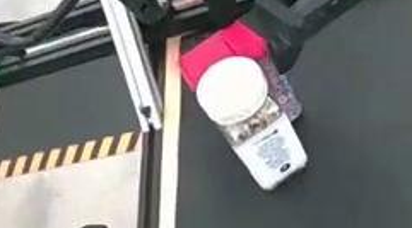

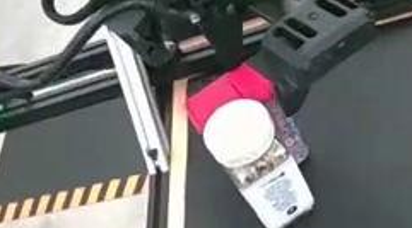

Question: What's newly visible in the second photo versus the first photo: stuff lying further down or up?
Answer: up

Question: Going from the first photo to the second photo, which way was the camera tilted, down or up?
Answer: up

